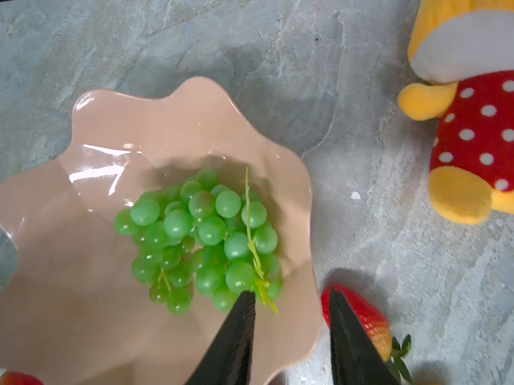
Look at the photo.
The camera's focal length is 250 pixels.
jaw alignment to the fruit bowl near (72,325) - left 17 centimeters, down 11 centimeters
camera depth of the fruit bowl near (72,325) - 20 centimeters
